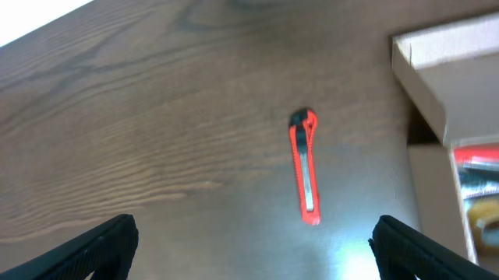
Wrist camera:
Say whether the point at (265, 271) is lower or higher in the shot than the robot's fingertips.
lower
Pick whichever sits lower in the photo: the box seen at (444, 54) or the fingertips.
the fingertips
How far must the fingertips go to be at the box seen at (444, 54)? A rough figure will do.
34cm
